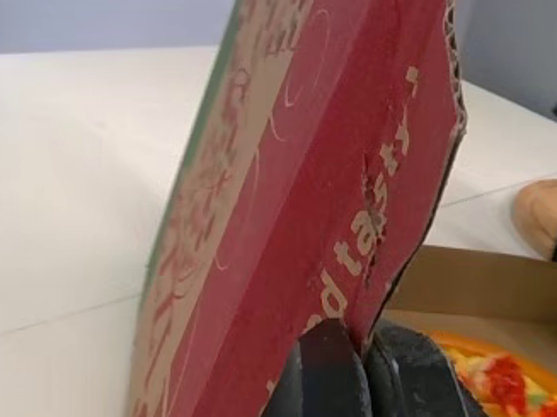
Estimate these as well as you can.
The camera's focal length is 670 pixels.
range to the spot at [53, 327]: 0.320 metres
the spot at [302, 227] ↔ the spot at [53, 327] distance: 0.237 metres
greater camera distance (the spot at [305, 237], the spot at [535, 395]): The spot at [535, 395]
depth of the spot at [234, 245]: 0.154 metres
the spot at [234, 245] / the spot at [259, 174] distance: 0.017 metres
